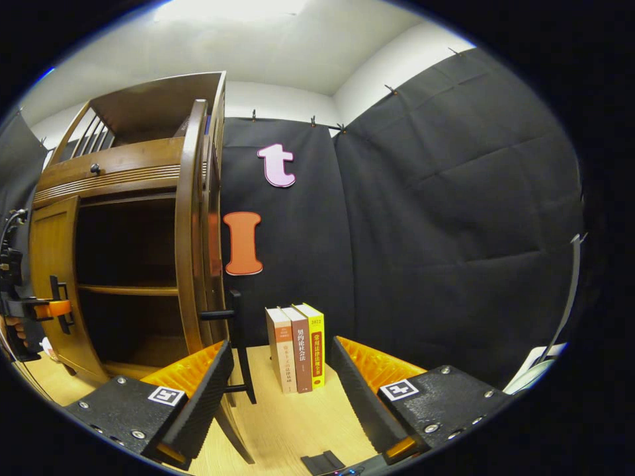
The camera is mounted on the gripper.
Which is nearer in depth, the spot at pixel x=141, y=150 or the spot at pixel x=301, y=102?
The spot at pixel x=141, y=150.
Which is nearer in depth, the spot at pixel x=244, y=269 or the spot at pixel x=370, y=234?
The spot at pixel x=244, y=269.
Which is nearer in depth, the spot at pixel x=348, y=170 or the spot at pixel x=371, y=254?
The spot at pixel x=371, y=254.
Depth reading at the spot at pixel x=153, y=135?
Roughly 27.4 inches.
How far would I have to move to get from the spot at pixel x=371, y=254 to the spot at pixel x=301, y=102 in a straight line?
Roughly 87.2 inches.
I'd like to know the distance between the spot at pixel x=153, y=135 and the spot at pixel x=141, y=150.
Roughly 24.5 inches.
